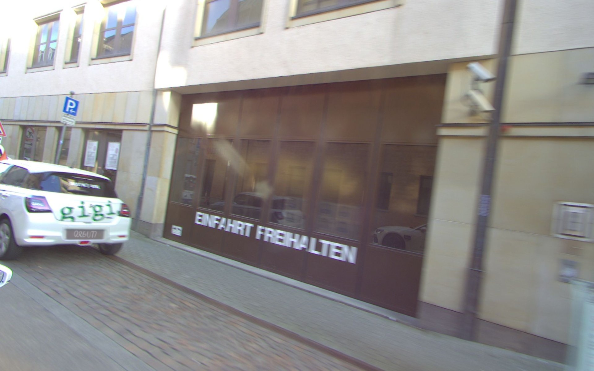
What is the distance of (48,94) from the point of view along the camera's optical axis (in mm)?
11850

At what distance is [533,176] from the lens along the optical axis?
165 inches

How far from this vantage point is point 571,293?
153 inches

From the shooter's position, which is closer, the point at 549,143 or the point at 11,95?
the point at 549,143

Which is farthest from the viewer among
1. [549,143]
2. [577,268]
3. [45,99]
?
[45,99]

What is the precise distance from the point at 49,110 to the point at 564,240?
51.1 ft

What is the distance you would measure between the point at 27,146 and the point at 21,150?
3.61ft

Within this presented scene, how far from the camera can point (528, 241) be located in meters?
4.16

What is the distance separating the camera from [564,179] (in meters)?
4.03

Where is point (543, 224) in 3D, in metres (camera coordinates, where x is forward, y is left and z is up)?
(4.11, -3.30, -0.39)

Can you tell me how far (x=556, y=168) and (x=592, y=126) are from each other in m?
0.61

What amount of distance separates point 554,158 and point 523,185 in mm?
487

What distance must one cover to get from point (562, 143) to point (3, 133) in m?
18.9

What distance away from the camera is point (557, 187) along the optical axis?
405 centimetres

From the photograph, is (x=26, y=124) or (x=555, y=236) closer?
(x=555, y=236)

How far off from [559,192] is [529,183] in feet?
1.13

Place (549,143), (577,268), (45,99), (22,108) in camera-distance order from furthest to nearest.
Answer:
(22,108), (45,99), (549,143), (577,268)

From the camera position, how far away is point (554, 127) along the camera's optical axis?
409cm

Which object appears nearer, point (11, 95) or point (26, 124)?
point (26, 124)

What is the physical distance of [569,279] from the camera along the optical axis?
12.8 ft

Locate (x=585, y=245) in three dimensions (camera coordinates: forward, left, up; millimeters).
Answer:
(3868, -3632, -635)

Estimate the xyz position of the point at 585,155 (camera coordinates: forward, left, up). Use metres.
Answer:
(3.92, -3.68, 0.48)

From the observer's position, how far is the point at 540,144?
4179 millimetres
